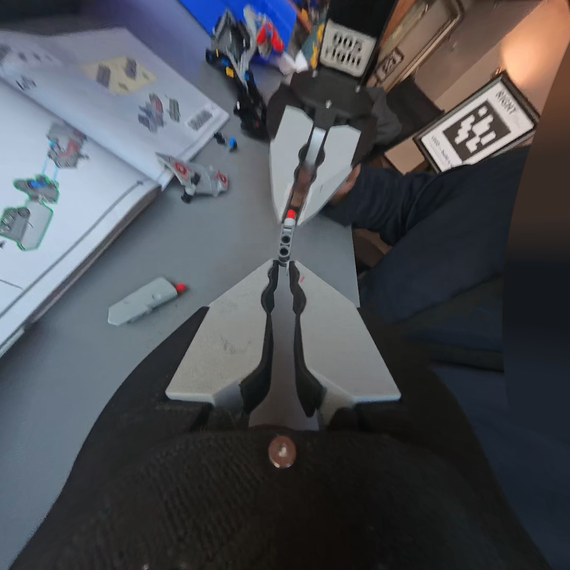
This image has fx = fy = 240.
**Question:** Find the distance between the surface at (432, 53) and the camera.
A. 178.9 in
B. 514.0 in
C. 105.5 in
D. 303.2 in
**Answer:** A

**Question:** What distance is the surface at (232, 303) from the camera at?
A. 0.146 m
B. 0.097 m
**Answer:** B

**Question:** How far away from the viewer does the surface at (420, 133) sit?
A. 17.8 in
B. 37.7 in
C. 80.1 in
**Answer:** B

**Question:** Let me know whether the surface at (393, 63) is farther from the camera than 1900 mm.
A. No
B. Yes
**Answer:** B

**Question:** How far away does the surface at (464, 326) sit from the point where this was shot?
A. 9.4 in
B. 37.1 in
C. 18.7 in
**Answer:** A

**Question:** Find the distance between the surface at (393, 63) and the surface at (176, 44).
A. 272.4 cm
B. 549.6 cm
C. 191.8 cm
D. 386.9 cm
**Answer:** D

